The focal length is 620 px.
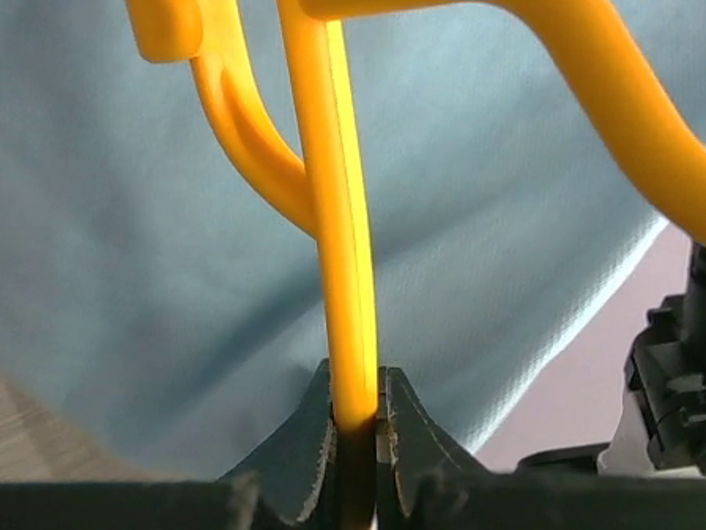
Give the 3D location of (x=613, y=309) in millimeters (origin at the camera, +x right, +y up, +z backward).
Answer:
(319, -55, -740)

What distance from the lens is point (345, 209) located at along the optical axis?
0.093 meters

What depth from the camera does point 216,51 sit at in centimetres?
9.8

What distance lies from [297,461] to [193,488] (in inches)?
2.24

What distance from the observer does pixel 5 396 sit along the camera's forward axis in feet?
1.667

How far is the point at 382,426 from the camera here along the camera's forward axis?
10.7 cm

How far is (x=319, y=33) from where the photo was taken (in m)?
0.086

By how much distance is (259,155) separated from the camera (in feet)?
0.328

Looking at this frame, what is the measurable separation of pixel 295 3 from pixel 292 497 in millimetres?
64

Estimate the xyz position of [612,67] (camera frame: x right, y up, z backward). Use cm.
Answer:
(3.3, 2.5, -7.8)

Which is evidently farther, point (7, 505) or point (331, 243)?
point (331, 243)

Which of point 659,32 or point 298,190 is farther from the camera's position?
point 659,32

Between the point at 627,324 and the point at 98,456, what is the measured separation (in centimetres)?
60.3

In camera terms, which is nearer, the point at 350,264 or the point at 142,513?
the point at 142,513

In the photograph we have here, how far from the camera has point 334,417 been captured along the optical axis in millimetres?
110

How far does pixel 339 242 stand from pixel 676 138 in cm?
4.8

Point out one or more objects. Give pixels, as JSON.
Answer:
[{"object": "hanger", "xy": [342, 243]}]

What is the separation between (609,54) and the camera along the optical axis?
0.077 m
